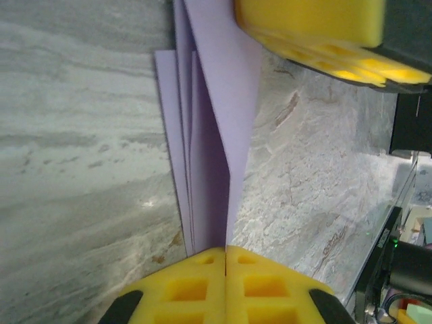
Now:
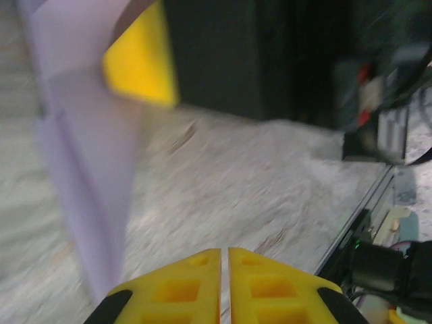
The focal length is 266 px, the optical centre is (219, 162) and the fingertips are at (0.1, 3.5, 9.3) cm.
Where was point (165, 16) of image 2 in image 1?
out of view
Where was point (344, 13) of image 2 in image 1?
out of view
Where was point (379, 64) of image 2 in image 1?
out of view
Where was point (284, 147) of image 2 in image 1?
[355, 134]
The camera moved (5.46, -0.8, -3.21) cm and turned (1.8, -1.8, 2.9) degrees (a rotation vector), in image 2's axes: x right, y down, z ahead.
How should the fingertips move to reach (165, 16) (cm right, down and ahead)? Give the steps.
Match in image 1: out of view, so can't triangulate
Depth by eye ≈ 8.8 cm
Right of the camera = (x - centre x) × depth / focal length = (165 - 219) × 8.8 / 266 = -1.8 cm
Down from the camera = (y - centre y) × depth / focal length = (16 - 162) × 8.8 / 266 = -4.8 cm
From the fingertips = (right, down, depth) - fingertips = (-1.8, -4.8, 8.8) - (0.1, 3.5, 9.3) = (-1.9, -8.3, -0.5) cm
Between the fingers? no
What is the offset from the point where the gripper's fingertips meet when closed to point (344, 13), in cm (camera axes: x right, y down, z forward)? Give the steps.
Match in image 1: out of view, so can't triangulate
Depth by eye ≈ 7.7 cm
Right of the camera = (x - centre x) × depth / focal length = (344 - 219) × 7.7 / 266 = 3.6 cm
Down from the camera = (y - centre y) × depth / focal length = (13 - 162) × 7.7 / 266 = -4.3 cm
From the fingertips = (right, down, depth) - fingertips = (3.6, -4.3, 7.7) - (0.1, 3.5, 9.3) = (3.5, -7.8, -1.6) cm
Between the fingers? no
